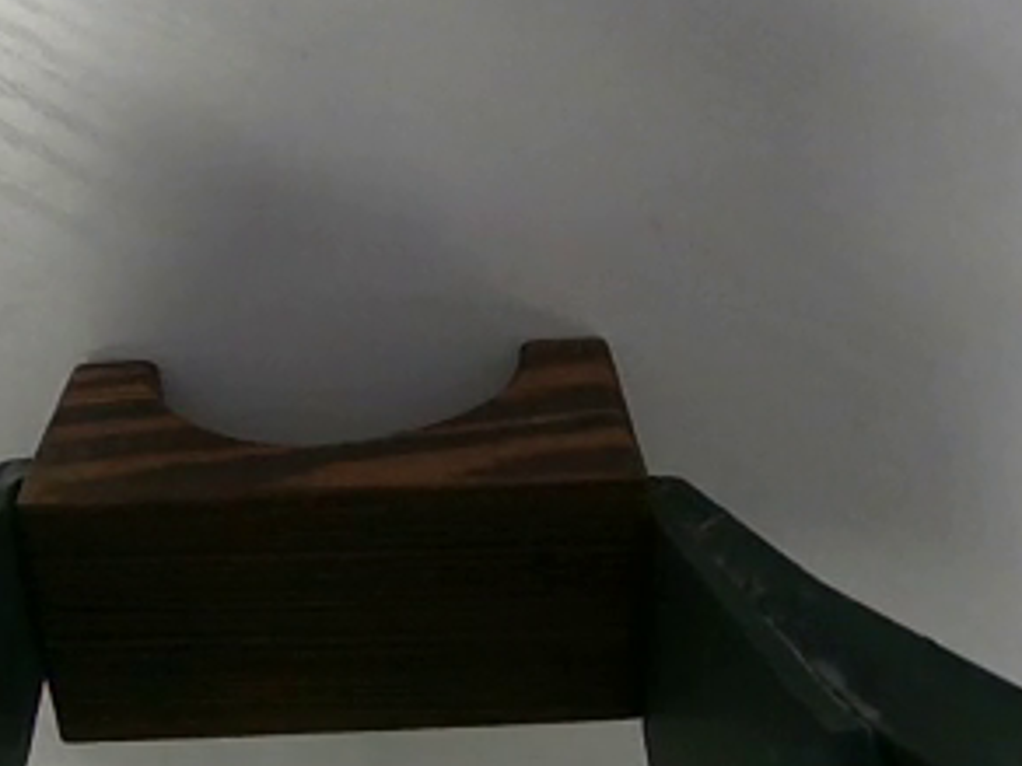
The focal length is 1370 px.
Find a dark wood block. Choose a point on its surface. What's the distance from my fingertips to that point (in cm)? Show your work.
Where the fingertips would meet: pixel (345, 501), depth ≈ 14.9 cm
Dark wood block: pixel (435, 575), depth ≈ 13.4 cm
Ahead = object depth - fingertip depth = 13.4 - 14.9 = -1.5 cm
Right of the fingertips ≈ 0.9 cm
Down from the fingertips ≈ 0.6 cm
Straight-line distance = √(ahead² + right² + down²) = √((-1.5)² + 0.9² + 0.6²) = 1.8 cm
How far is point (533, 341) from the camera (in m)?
0.151
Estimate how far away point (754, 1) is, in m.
0.134
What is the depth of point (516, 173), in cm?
14.3
